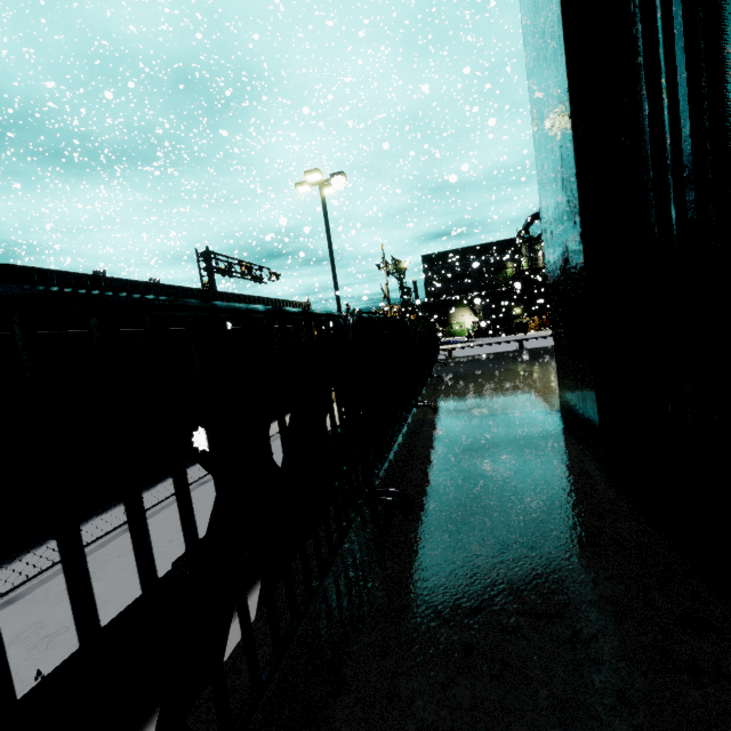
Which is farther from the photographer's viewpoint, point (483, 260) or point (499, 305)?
point (483, 260)

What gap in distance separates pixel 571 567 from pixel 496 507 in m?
0.46

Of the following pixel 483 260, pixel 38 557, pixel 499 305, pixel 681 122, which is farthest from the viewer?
pixel 483 260

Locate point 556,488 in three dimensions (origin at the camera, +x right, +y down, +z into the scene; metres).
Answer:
(0.93, 0.60, 1.78)

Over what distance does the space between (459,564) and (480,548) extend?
13cm

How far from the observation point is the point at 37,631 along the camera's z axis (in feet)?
11.9

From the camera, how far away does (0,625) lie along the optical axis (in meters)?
3.81

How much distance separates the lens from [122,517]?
5.90m

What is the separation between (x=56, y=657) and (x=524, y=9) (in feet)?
21.6

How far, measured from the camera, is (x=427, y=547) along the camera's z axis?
145 cm

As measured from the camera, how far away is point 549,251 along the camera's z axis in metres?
2.81

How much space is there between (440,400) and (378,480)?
7.34ft

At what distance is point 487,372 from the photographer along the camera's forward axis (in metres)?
5.89

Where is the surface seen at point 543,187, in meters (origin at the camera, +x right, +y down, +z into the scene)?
(1.36, -1.36, 2.79)

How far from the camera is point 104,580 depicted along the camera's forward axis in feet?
14.3

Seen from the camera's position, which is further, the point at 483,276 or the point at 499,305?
the point at 483,276

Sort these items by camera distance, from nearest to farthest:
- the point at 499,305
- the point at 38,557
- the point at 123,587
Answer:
the point at 123,587
the point at 38,557
the point at 499,305

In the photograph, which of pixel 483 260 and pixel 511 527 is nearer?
pixel 511 527

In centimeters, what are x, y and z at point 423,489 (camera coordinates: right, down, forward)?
(31, 67, 198)

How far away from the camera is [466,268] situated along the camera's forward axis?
63.0m

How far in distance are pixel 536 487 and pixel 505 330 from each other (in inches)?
1844

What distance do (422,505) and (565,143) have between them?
225 cm

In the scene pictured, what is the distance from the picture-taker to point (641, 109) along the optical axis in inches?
68.6
